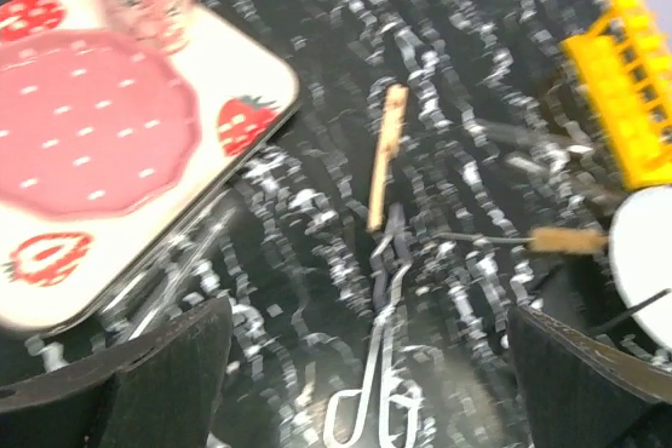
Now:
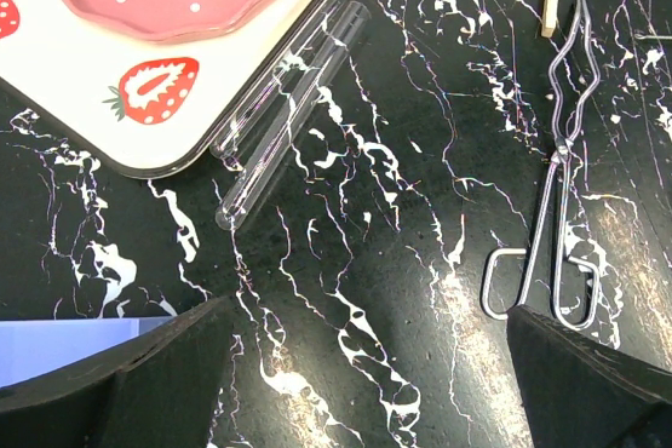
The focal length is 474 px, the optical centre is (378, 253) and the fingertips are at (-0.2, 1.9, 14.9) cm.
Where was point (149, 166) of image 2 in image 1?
[38, 324]
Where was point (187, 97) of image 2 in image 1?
[79, 265]
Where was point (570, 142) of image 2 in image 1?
[392, 306]
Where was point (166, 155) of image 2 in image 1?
[55, 315]
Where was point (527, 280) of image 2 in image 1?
[361, 414]
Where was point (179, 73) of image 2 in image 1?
[75, 244]
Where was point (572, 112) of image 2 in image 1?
[389, 285]
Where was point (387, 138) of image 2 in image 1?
[254, 302]
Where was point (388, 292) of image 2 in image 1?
[248, 430]
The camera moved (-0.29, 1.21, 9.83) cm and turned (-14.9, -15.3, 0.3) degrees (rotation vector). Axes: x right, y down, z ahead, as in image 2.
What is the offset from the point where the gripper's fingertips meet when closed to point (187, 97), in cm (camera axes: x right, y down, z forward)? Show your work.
In image 1: (79, 265)
Lens distortion: small
Corrected for the turn = (79, 265) rotated by (14.9, 15.3, -0.3) degrees = (229, 146)
Shift in y = 146 − 97 = 49 px
Pixels from centre = 146 − 253 = -107 px
Depth = (focal length × move down − pixels from centre × move ahead) ÷ shift = (474 × 1.21 − (-107) × 9.83) ÷ 49 = (573.54 − (-1051.81)) ÷ 49 = 1625.35 ÷ 49 = 33.2 cm
Right of the camera ≈ -13.5 cm
Down from the camera ≈ -11.0 cm
Offset = (right, down, depth) − fingertips = (-13.5, -11.0, 33.2) − (-0.2, 1.9, 14.9) = (-13.3, -12.9, 18.3) cm
Between the fingers? no
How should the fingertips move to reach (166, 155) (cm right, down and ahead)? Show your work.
In image 1: (55, 315)
Lens distortion: small
Corrected for the turn = (55, 315) rotated by (14.9, 15.3, -0.3) degrees = (215, 192)
Shift in x = 215 − 166 = 49 px
Pixels from centre = 215 − 378 = -163 px
Depth = (focal length × move right − pixels from centre × move ahead) ÷ shift = (474 × (-0.29) − (-163) × 9.83) ÷ 49 = (-137.46 − (-1602.29)) ÷ 49 = 1464.83 ÷ 49 = 29.9 cm
Right of the camera = (x − centre x) × depth ÷ focal length = (166 − 378) × 29.9 ÷ 474 = -13.4 cm
Down from the camera = (y − centre y) × depth ÷ focal length = (155 − 253) × 29.9 ÷ 474 = -6.2 cm
Offset = (right, down, depth) − fingertips = (-13.4, -6.2, 29.9) − (-0.2, 1.9, 14.9) = (-13.2, -8.1, 15.0) cm
Between the fingers? no
